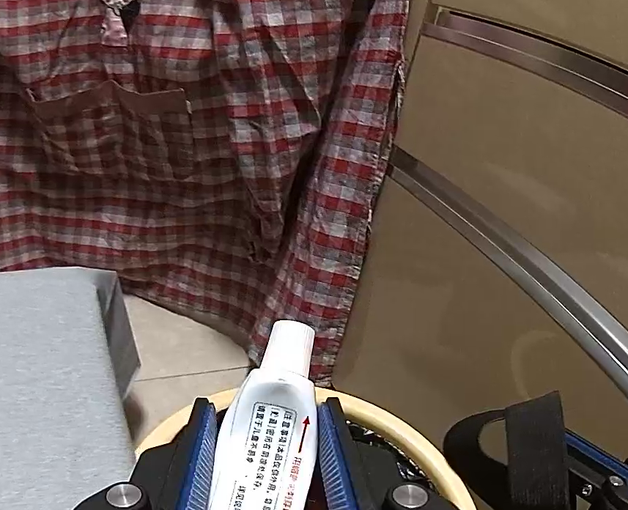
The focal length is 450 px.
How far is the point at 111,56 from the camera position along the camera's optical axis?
0.59 meters

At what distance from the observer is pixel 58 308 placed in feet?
1.13

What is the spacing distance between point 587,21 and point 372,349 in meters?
0.45

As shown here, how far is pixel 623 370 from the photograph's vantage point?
0.28 metres

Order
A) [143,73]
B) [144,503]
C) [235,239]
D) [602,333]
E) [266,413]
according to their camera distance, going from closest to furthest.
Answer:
1. [144,503]
2. [266,413]
3. [602,333]
4. [143,73]
5. [235,239]

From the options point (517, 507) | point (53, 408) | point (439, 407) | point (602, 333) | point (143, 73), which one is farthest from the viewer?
point (143, 73)

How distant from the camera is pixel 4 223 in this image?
683 mm

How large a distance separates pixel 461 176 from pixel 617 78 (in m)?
0.19

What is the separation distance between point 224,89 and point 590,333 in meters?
0.47

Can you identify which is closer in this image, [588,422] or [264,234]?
[588,422]

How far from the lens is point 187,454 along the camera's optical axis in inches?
3.45

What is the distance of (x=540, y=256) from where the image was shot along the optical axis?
35.2 centimetres

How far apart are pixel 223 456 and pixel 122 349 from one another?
43.6 centimetres

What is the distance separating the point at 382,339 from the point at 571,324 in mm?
261

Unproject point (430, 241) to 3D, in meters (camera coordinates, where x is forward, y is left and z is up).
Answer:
(0.470, -0.124, 0.016)

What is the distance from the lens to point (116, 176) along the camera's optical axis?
0.72 m

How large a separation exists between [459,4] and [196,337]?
68.9cm

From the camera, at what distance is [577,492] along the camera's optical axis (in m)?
0.14

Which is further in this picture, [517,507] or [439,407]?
[439,407]

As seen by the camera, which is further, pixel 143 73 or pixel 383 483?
pixel 143 73

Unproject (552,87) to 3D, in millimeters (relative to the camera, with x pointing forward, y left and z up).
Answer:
(327, -204, 145)

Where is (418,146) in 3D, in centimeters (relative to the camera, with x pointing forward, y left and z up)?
(48.1, -11.6, 12.0)

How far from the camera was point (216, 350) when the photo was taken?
2.599 feet
